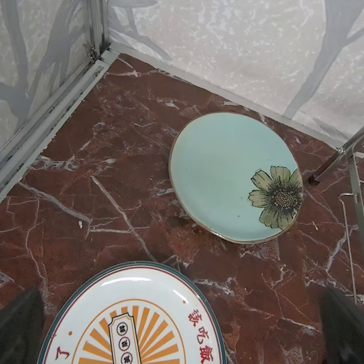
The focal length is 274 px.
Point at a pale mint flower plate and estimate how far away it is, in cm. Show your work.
Location: (230, 176)
Endpoints: (204, 115), (267, 240)
Apparent span = √((267 - 204)² + (240 - 115)²) = 140 px
True span ≈ 19.5 cm
Depth = focal length × true span / apparent span = 274 × 19.5 / 140 = 38.2 cm
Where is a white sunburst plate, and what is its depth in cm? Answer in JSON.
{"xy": [129, 333], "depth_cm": 28.6}
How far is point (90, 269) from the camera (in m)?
0.32
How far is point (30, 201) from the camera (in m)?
0.34
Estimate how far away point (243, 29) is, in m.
0.44
